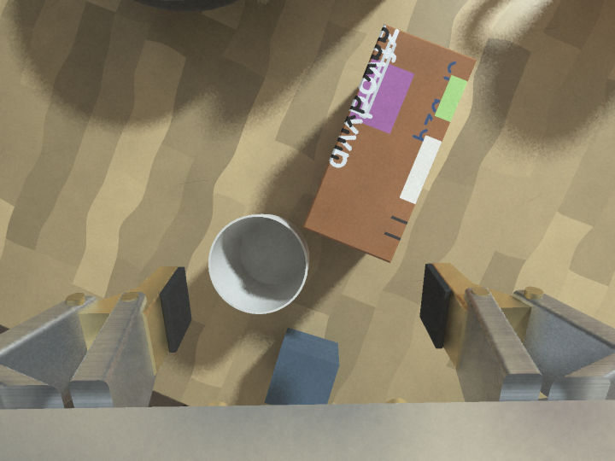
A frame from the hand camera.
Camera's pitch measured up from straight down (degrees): 5
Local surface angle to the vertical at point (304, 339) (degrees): 0
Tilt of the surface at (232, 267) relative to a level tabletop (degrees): 84
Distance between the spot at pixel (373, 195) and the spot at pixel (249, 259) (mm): 100
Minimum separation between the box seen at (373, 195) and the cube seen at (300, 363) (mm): 66
